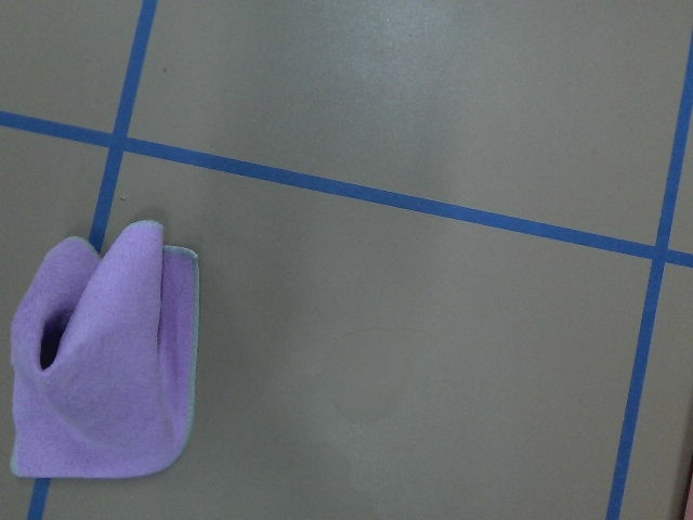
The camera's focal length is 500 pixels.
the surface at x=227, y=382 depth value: 34.8 cm
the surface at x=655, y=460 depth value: 36.5 cm
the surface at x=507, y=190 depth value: 36.3 cm
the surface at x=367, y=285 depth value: 35.5 cm
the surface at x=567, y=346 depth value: 36.3 cm
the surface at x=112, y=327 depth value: 27.1 cm
